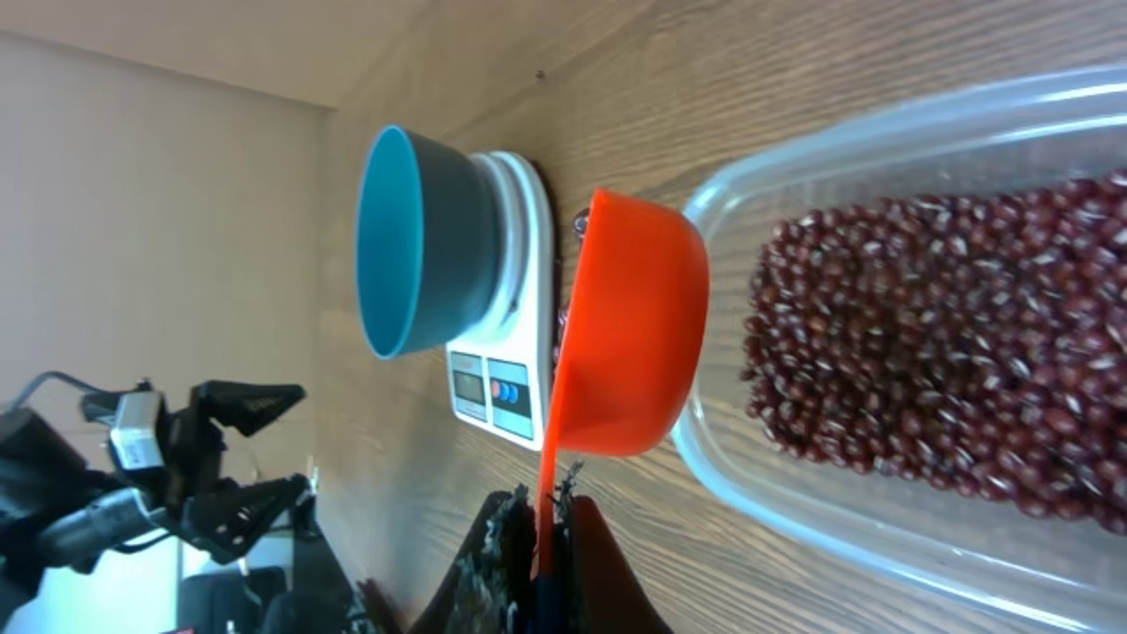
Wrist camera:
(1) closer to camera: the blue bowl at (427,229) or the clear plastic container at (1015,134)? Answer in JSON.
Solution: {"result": "clear plastic container"}
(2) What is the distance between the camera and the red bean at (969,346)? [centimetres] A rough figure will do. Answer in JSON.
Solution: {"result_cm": 17}
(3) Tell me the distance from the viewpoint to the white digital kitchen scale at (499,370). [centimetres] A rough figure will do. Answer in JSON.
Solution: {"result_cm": 43}
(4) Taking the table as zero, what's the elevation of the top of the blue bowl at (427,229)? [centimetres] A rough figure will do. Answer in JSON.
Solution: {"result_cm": 10}
